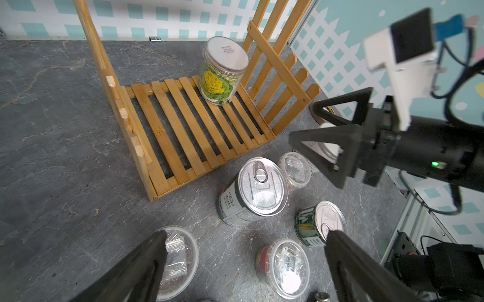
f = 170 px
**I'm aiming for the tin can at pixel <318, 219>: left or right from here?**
Right

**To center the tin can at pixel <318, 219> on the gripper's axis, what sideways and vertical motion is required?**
134 millimeters to the right; 161 millimeters down

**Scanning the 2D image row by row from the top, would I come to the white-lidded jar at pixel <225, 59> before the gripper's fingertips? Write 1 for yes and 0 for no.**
1

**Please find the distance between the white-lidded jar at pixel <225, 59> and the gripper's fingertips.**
295 millimeters

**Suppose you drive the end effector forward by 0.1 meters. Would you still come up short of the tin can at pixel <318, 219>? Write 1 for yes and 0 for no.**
1

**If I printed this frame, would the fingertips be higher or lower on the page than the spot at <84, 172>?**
Lower

